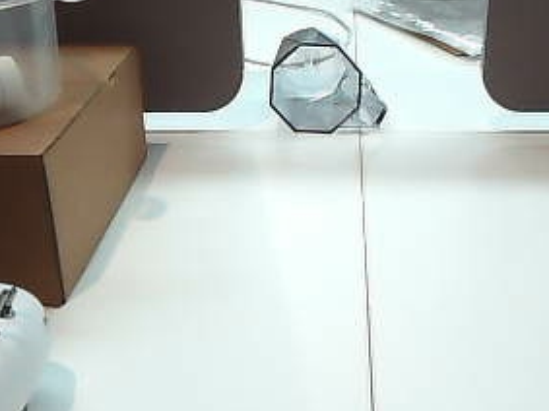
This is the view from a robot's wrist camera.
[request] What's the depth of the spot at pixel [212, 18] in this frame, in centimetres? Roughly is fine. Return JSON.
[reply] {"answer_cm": 69}
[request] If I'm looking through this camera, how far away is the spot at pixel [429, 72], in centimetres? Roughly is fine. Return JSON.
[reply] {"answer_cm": 93}
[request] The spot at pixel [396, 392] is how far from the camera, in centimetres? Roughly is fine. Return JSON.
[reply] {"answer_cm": 42}
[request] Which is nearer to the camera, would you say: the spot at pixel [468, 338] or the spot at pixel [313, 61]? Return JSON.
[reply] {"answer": "spot at pixel [468, 338]"}
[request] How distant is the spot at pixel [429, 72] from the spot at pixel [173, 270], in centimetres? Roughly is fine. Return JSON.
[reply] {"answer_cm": 48}
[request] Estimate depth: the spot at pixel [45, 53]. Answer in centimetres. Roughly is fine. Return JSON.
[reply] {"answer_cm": 53}
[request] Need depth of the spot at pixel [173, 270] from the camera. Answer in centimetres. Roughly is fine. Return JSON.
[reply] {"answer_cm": 54}
